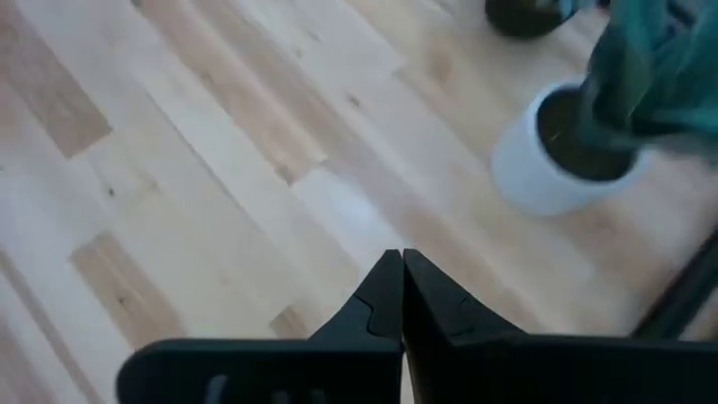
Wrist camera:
<question>Who is nearer to the camera, the surface at 586,305 or the surface at 426,356?</question>
<answer>surface at 426,356</answer>
<question>how far is it the surface at 426,356 to the surface at 622,333
(in centimetres) No need to be exact.</question>
<answer>33</answer>
<question>How far away from the viewer does the surface at 77,299 sit? (in centimetres) No need to be exact.</question>
<answer>29</answer>
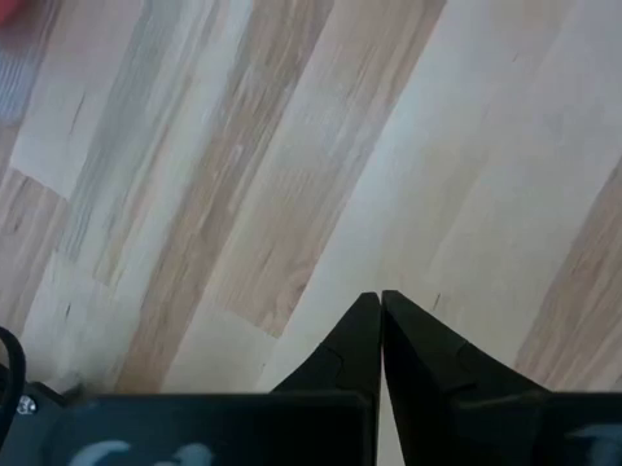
<question>Who is nearer to the camera, the surface at 327,126 or the surface at 139,275?</question>
<answer>surface at 327,126</answer>
<question>how far is it the surface at 432,291 to the surface at 327,126
(in centimetres) No need to be exact.</question>
<answer>8</answer>
<question>How far away from the viewer does the surface at 353,153 sit? (in centimetres) No need to be exact.</question>
<answer>18</answer>
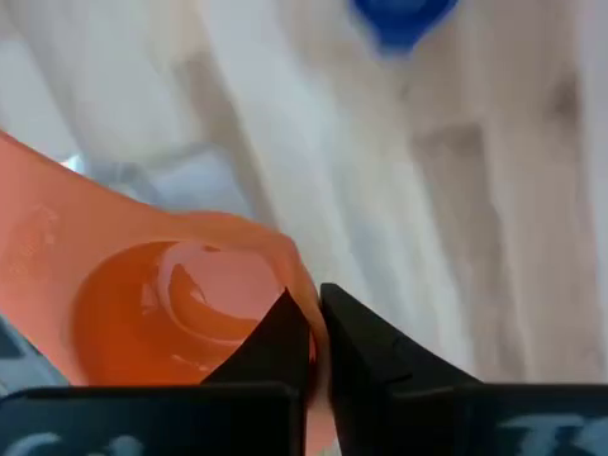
<question>Who is nearer to the camera, the surface at 53,82 or the surface at 299,60?</question>
<answer>surface at 299,60</answer>
<question>how far is it the surface at 53,82 to the surface at 299,60
(in centimetres) No need to be exact.</question>
<answer>18</answer>
<question>How far away from the viewer does the surface at 51,29 sit? (in centimetres) No need to be exact.</question>
<answer>25</answer>
